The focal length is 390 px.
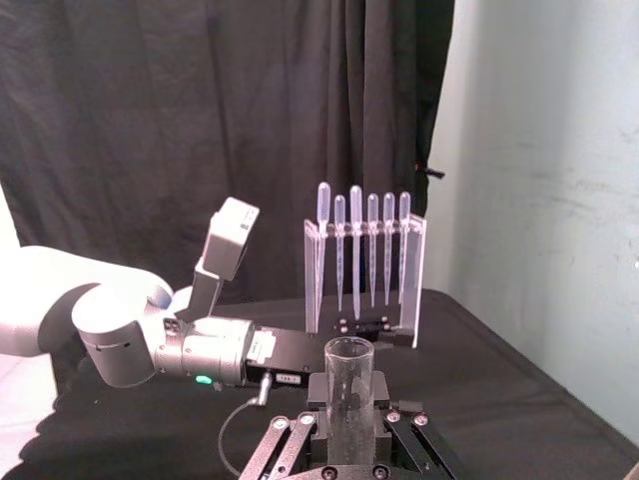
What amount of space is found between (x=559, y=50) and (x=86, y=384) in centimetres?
102.1

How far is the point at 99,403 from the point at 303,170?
30.92 inches

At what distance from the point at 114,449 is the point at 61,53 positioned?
3.552 ft

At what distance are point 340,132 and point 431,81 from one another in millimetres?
285

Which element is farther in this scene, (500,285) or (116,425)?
(500,285)

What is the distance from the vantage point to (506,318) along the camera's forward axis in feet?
3.375

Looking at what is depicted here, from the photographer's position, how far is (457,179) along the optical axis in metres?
1.221

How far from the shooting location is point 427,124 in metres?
1.069

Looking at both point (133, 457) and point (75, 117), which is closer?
point (133, 457)

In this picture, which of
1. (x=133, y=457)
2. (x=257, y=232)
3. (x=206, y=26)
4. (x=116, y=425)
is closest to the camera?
(x=133, y=457)

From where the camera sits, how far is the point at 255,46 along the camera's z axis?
3.434ft

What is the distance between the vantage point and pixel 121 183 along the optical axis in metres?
1.151

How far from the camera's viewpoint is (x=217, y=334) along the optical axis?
1.109ft

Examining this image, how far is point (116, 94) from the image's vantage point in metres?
1.072

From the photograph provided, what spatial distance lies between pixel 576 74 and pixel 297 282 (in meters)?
0.888

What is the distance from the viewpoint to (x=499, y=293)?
1050 millimetres

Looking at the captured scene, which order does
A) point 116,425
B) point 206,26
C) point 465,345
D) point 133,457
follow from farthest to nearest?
1. point 206,26
2. point 465,345
3. point 116,425
4. point 133,457

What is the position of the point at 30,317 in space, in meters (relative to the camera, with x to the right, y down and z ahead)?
(-0.247, 0.060, 0.328)

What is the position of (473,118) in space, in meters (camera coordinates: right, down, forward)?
(0.428, -0.363, 1.112)

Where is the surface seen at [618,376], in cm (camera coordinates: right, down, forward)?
(54.5, 24.0, 71.8)

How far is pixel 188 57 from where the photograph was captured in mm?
1041

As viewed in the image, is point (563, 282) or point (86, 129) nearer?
point (563, 282)

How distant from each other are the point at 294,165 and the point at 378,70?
0.393m
